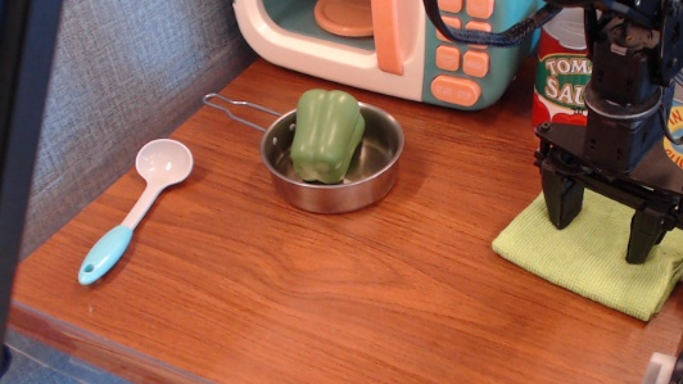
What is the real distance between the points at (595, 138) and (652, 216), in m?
0.06
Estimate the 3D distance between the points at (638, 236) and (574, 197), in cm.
5.7
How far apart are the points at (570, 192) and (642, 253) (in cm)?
6.0
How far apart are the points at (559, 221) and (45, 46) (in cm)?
39.3
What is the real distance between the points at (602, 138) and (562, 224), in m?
0.09
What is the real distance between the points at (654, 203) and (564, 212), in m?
0.07
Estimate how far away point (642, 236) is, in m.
0.46
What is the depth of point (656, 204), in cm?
44.0
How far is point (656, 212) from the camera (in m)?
0.44
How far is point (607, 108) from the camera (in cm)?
40.7
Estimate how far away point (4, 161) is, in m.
0.14
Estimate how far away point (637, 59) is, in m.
0.38
